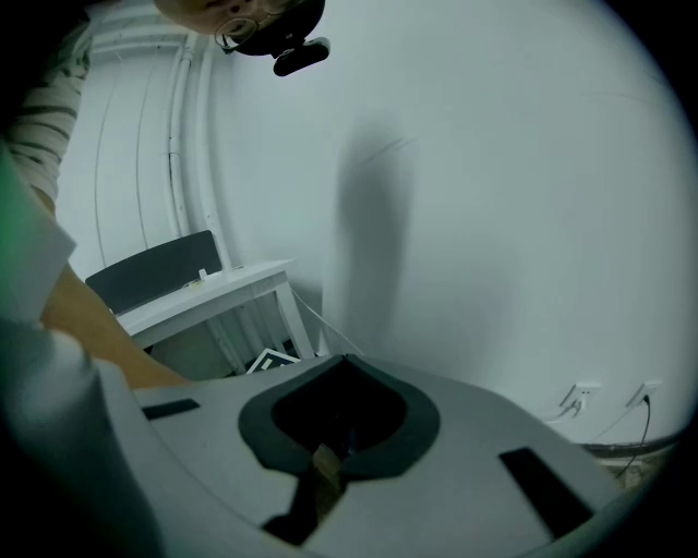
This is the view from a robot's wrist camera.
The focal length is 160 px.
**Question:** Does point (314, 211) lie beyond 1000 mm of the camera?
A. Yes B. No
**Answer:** B

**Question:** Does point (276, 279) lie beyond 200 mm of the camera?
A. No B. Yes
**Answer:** B

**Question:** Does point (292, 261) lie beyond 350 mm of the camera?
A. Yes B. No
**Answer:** A

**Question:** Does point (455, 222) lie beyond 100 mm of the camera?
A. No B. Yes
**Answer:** B

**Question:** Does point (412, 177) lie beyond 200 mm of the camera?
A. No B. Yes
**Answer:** B

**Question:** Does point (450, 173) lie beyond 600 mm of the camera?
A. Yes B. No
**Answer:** B

